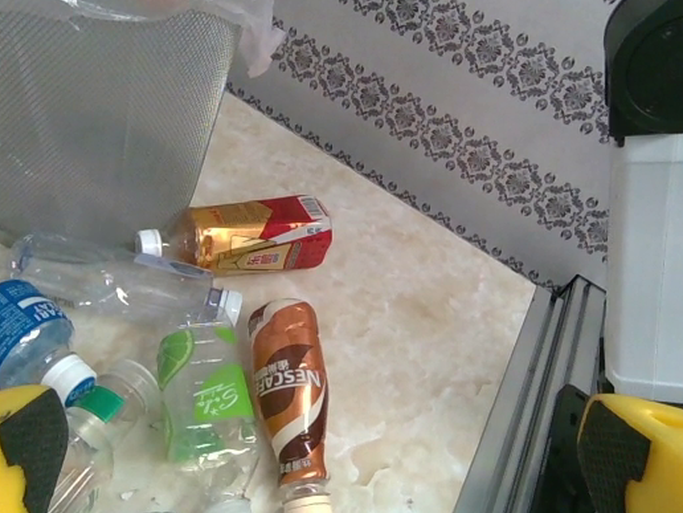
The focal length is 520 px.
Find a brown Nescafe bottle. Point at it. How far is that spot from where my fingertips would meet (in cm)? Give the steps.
Where the fingertips would meet: at (322, 416), depth ~ 9.4 cm
Brown Nescafe bottle: at (290, 374), depth ~ 37.9 cm
Ahead = object depth - fingertip depth = 37.9 - 9.4 = 28.5 cm
Right of the fingertips ~ -2.1 cm
Down from the fingertips ~ 7.4 cm
Distance = sqrt(ahead**2 + right**2 + down**2) = sqrt(28.5**2 + (-2.1)**2 + 7.4**2) = 29.5 cm
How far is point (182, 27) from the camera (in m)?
0.34
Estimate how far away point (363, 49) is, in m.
0.72
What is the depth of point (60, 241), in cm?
43.0
